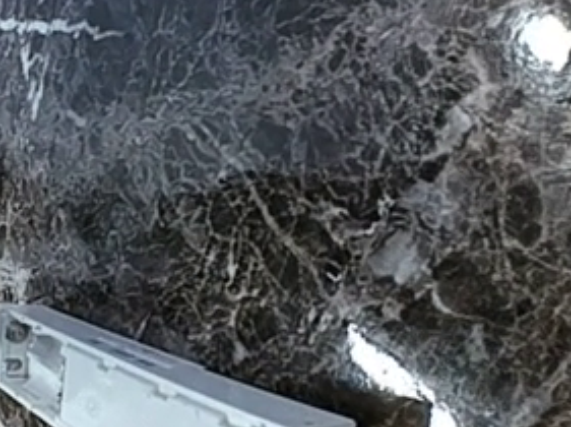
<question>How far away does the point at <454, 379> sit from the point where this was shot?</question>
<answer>12.5 cm</answer>
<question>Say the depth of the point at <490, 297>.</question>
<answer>12.2 cm</answer>
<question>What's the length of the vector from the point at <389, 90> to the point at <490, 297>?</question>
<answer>4.8 cm</answer>
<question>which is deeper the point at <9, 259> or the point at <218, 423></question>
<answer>The point at <9, 259></answer>
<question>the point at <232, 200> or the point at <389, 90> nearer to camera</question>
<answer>The point at <389, 90></answer>
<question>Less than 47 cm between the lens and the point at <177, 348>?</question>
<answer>Yes</answer>
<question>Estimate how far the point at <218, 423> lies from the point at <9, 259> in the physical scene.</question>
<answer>17.8 cm</answer>
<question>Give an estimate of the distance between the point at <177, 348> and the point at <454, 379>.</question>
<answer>8.6 cm</answer>
